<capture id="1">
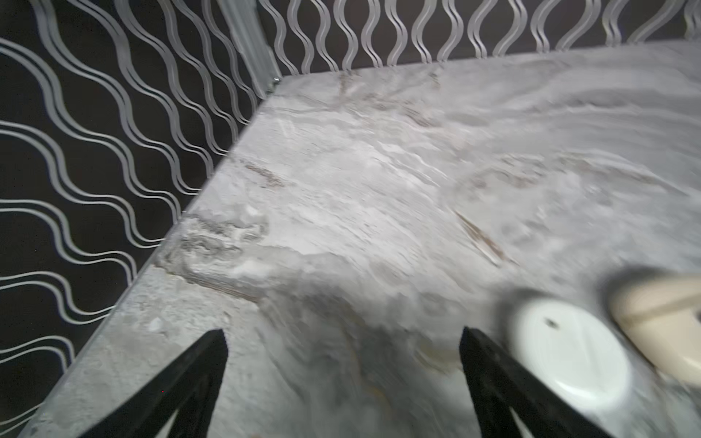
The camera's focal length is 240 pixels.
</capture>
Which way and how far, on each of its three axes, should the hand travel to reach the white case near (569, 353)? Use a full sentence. Seen from the gripper's frame, the fingertips reach the white case near (569, 353) by moving 0.115 m right, 0.031 m down and 0.017 m forward.
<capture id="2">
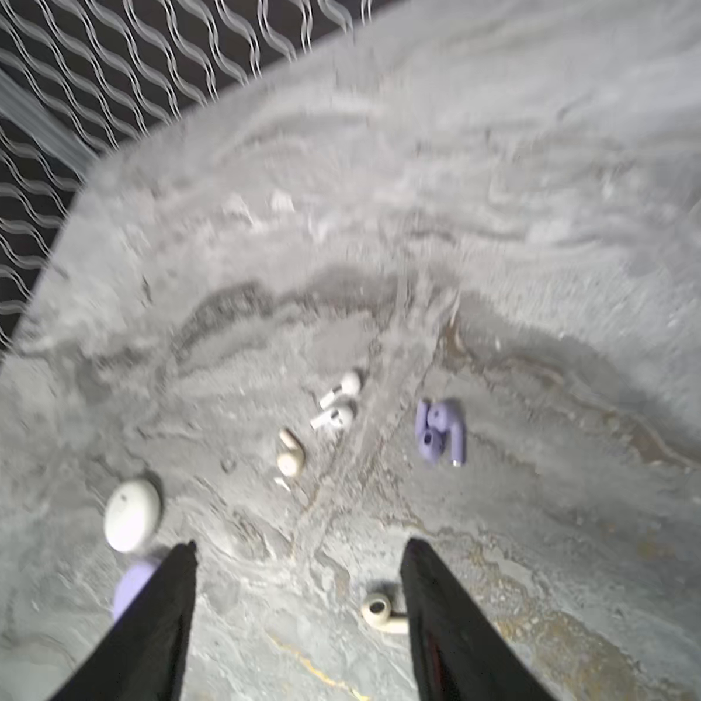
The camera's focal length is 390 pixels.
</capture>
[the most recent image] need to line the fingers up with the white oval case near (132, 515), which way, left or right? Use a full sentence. Horizontally, the white oval case near (132, 515) is offset from the gripper to the left.
